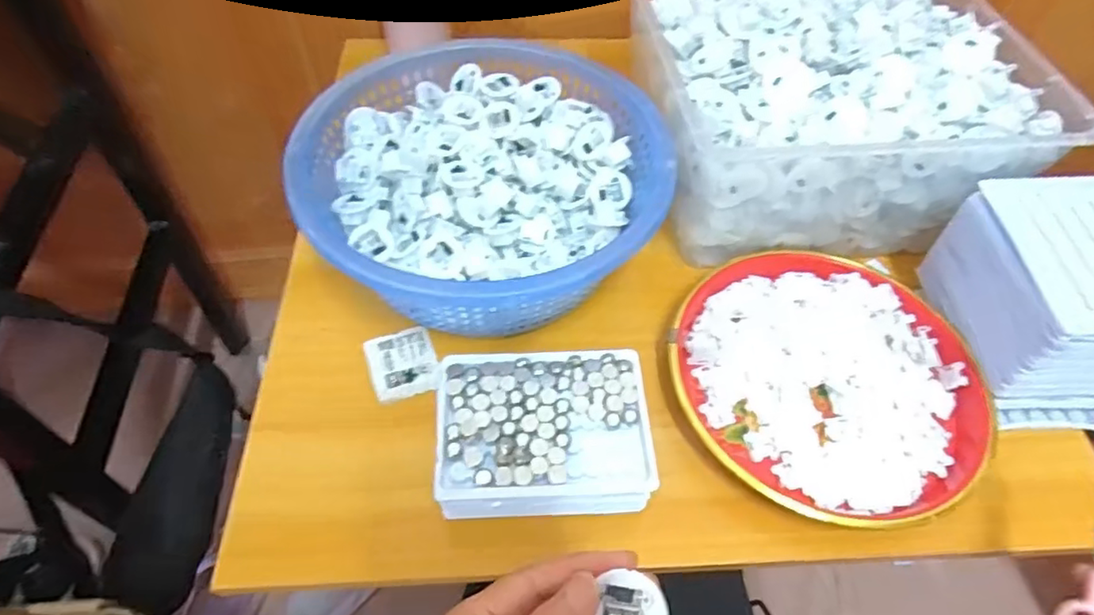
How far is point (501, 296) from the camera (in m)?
0.45
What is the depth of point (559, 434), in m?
0.38
